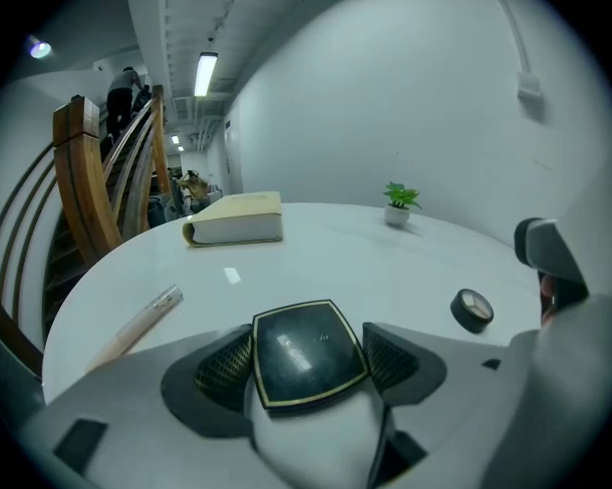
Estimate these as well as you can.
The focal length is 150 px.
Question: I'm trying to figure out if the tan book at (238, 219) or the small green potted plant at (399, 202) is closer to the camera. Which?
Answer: Looks like the tan book.

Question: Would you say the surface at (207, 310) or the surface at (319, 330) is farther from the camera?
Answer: My answer is the surface at (207, 310).

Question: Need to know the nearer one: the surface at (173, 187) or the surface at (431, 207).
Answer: Looks like the surface at (431, 207).

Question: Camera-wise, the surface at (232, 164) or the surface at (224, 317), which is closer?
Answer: Pretty sure it's the surface at (224, 317).

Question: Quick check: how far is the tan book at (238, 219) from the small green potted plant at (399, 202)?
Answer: 13.2 inches

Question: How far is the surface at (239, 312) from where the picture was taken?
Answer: Close to 5.0 inches.

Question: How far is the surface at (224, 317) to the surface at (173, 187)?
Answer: Looks like 120.4 inches.

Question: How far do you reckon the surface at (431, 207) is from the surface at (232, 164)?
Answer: Estimated: 131.6 inches.

